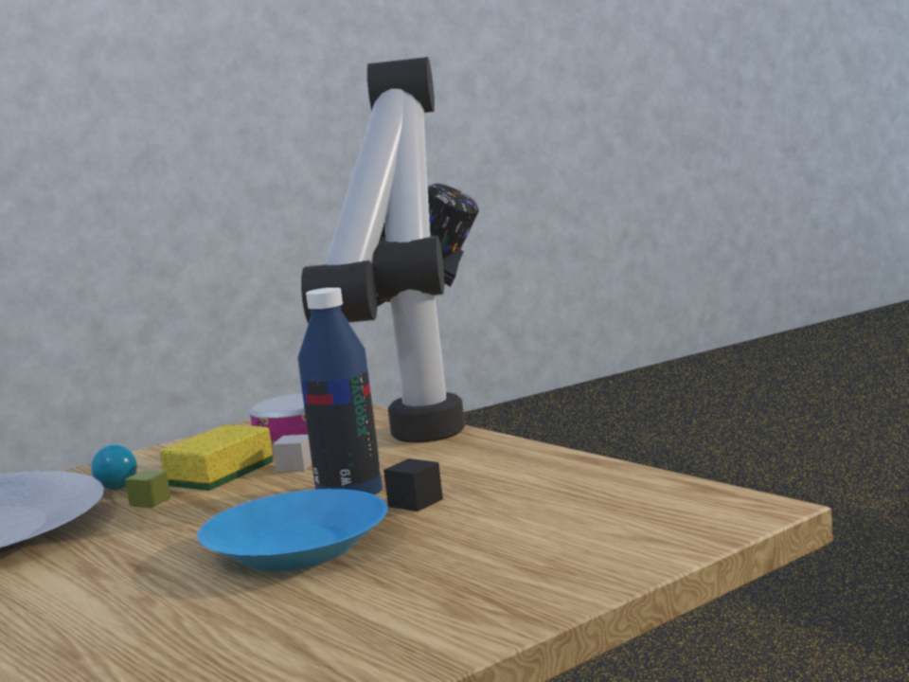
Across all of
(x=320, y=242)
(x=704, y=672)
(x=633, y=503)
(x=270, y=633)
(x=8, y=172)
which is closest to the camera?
(x=270, y=633)

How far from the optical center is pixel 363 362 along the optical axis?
1.115 m

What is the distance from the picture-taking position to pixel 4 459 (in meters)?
3.679

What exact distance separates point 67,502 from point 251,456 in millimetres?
177

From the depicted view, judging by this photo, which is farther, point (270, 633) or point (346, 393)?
point (346, 393)

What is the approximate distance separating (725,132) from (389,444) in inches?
152.40

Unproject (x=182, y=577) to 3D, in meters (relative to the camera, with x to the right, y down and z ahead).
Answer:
(-0.209, 0.182, 0.982)

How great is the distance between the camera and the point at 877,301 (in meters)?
5.412

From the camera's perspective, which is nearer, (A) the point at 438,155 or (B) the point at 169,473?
(B) the point at 169,473

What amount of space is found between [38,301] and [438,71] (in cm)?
149.7

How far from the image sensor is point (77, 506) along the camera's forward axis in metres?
1.150

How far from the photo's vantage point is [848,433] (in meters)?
3.711

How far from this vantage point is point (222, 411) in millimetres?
3996

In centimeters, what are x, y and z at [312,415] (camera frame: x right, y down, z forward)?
(-12.3, 6.5, 111.3)

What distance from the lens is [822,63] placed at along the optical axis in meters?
5.098

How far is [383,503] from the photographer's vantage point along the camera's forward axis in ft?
3.372

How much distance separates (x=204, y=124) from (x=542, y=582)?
3.185m
